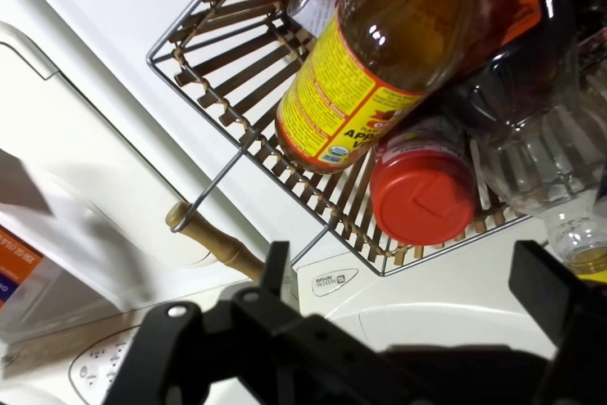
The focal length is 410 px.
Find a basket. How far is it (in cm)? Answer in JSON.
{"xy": [235, 117], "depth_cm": 29.0}
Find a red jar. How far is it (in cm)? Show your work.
Position in the image: (424, 196)
Endpoints: (409, 126), (435, 245)
Size in the image = √((435 - 409)² + (245 - 126)²) = 122 px
Actual size ≈ 7.5 cm
Depth = focal length · actual size / size in the image = 410 · 7.5 / 122 = 25.2 cm
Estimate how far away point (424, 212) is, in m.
0.24
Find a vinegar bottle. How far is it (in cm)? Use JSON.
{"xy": [345, 95], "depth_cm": 22.5}
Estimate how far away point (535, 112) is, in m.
0.25
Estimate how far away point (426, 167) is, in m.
0.23
